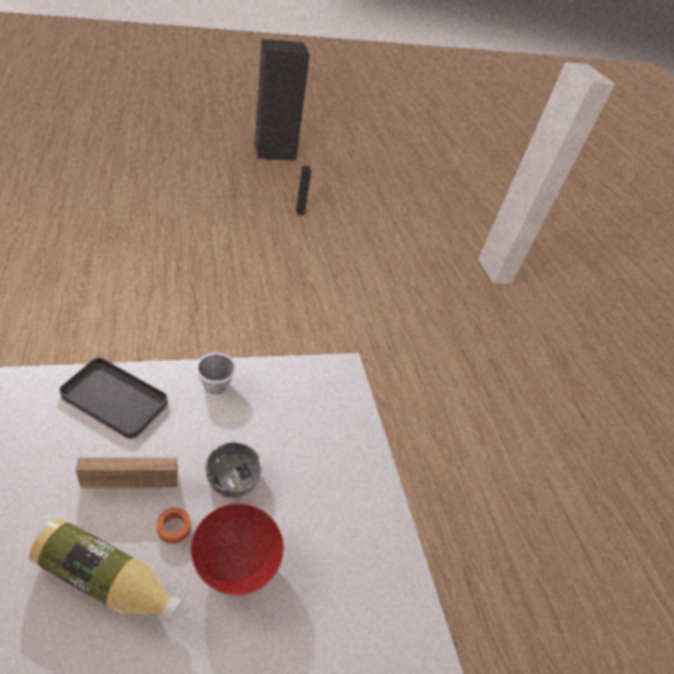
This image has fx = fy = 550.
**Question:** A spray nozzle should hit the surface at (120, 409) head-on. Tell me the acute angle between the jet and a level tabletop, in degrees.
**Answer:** 90°

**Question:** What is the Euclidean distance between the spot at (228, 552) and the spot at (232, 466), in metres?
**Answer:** 0.143 m

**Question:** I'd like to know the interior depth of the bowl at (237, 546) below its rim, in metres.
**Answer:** 0.051 m

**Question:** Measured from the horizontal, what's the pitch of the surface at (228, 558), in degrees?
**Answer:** 0°

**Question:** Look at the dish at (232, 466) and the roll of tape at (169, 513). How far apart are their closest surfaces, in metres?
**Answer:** 0.055 m

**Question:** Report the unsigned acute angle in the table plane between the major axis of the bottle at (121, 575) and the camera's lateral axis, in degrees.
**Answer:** 21°

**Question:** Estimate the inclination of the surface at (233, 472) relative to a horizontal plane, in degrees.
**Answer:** 0°

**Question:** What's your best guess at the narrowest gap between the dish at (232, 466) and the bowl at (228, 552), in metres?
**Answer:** 0.035 m

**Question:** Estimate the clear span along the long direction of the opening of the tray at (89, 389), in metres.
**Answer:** 0.168 m

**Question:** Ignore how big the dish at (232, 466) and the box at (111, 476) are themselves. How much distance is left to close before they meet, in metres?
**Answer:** 0.043 m

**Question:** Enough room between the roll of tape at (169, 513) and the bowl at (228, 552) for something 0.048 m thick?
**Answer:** no

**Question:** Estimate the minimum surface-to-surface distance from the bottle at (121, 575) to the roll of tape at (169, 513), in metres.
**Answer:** 0.051 m

